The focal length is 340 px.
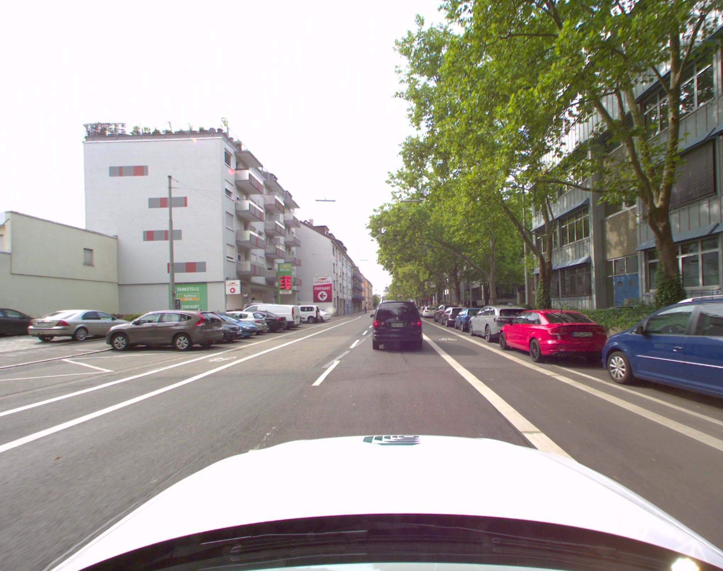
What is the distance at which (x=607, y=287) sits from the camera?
811 inches

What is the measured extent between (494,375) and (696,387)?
3281 millimetres

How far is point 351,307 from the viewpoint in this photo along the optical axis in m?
79.2

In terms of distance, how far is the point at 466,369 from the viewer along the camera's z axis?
307 inches

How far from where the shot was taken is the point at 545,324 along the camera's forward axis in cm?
874

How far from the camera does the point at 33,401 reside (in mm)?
6881

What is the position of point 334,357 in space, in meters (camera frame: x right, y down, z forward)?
(-0.77, 2.12, 10.19)

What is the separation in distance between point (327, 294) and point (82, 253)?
3187cm

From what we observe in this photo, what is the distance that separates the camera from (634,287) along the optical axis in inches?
718

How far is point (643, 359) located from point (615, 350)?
0.88 m

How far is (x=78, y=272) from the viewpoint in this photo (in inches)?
1098

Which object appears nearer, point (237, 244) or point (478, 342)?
point (478, 342)

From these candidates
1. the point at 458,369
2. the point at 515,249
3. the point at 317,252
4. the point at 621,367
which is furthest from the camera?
the point at 317,252

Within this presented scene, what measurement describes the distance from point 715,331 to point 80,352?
18.3m

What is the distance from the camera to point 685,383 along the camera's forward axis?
4.83 metres

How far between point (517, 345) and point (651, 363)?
4793 millimetres

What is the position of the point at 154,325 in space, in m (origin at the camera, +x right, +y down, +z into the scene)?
(-8.25, 1.61, 14.42)

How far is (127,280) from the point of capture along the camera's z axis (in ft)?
103

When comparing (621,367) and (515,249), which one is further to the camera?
(515,249)

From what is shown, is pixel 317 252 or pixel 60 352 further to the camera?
pixel 317 252

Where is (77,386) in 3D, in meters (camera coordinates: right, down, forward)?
(-6.19, 2.22, 7.94)

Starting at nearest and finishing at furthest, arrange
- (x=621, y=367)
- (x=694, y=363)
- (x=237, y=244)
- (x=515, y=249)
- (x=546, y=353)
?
1. (x=694, y=363)
2. (x=621, y=367)
3. (x=546, y=353)
4. (x=237, y=244)
5. (x=515, y=249)

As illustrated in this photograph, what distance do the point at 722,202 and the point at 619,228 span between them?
6.94 m
